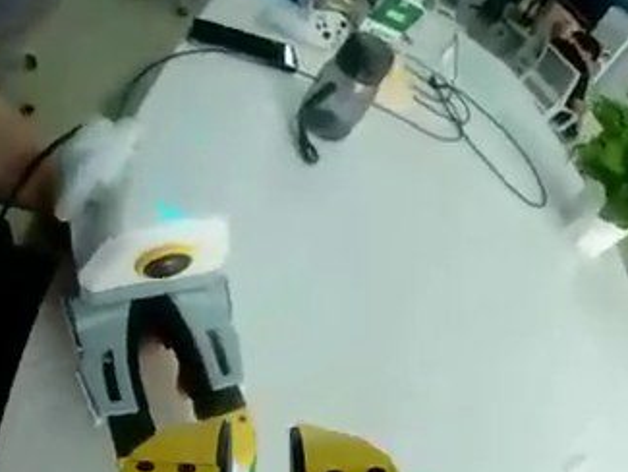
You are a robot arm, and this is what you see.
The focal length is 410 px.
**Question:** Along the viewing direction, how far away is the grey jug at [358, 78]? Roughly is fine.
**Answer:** 44 centimetres.

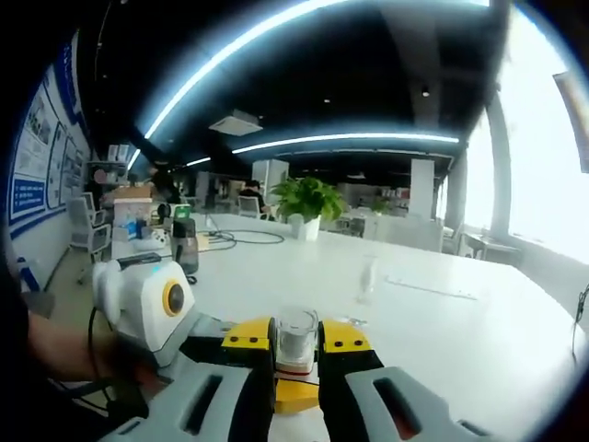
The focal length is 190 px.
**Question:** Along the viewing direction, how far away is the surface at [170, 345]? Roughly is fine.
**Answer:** 10 centimetres.

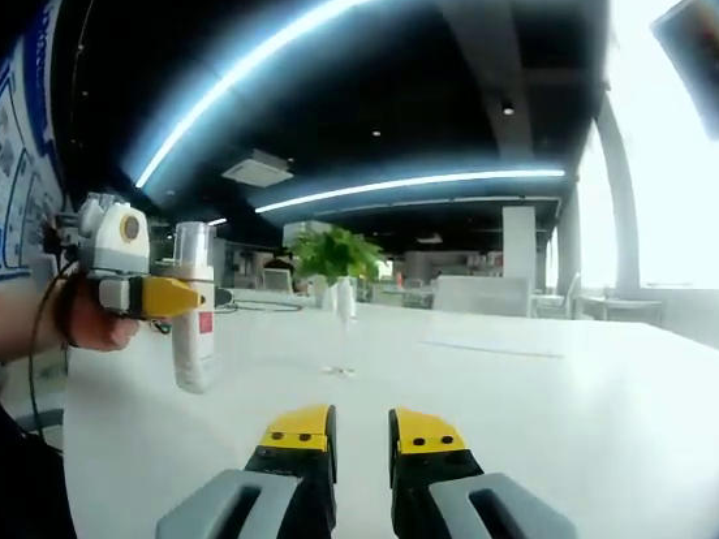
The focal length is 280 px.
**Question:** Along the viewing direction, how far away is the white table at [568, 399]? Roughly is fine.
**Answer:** 21 centimetres.

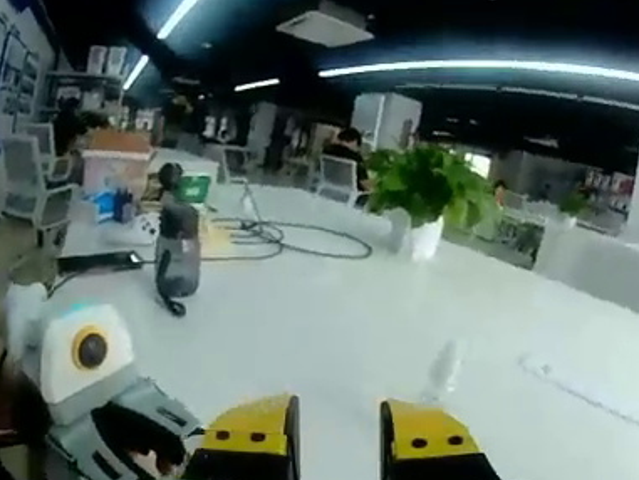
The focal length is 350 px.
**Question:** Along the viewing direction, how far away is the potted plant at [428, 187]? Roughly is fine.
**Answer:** 85 centimetres.

